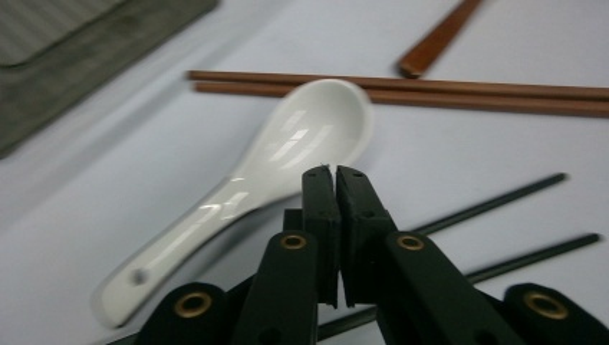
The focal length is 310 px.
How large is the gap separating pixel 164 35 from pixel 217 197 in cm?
10.4

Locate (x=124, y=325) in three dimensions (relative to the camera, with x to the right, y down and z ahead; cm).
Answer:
(-6.9, 5.9, 11.8)

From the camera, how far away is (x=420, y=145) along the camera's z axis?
15.8cm

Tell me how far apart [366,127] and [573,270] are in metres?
0.112

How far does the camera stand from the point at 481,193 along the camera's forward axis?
0.149 m

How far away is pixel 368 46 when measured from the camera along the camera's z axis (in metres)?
0.183

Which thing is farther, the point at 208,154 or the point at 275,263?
the point at 208,154

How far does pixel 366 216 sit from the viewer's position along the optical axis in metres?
0.078

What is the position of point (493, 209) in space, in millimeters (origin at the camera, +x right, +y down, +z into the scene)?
(89, 17, 146)

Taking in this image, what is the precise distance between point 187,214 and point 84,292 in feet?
0.168

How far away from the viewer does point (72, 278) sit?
12.4cm

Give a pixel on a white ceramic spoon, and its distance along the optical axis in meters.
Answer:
(302,135), 0.140 meters

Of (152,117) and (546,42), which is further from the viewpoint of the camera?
(546,42)

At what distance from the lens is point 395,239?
7.0 cm

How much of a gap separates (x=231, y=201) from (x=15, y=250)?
9.1cm

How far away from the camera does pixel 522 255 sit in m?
0.138

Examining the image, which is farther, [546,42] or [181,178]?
[546,42]

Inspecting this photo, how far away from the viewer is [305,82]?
16.5 cm
